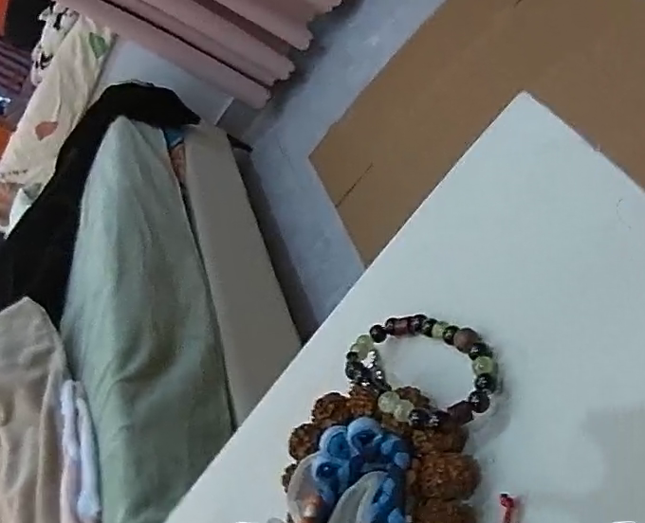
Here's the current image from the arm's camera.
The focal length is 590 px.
Question: What's the distance from my viewpoint to point <5, 392>?
(1) 0.48 m
(2) 0.68 m
(3) 0.34 m
Answer: 2

Question: How far off is point <158, 481> from whoever took this picture?
(1) 0.53 m
(2) 1.09 m
(3) 4.54 m
(4) 2.22 m
Answer: 1

Question: Which of these two is further from the camera: point <102, 10>, point <239, 251>?
(1) point <239, 251>
(2) point <102, 10>
Answer: 2

Question: Distance of point <97, 111> from the lens?
(1) 0.59 m
(2) 2.65 m
(3) 0.28 m
(4) 1.25 m
Answer: 4

Question: From the camera, how far is point <398, 70>?
(1) 2.03 m
(2) 1.23 m
Answer: 2

Question: Work out how far point <204, 167> is from the camera's viewpoint.
(1) 0.88 m
(2) 1.30 m
Answer: 2

Question: What's the 3D distance point <398, 70> to point <158, 481>?
(1) 0.99 m
(2) 1.74 m
(3) 5.34 m
(4) 3.05 m
Answer: 1

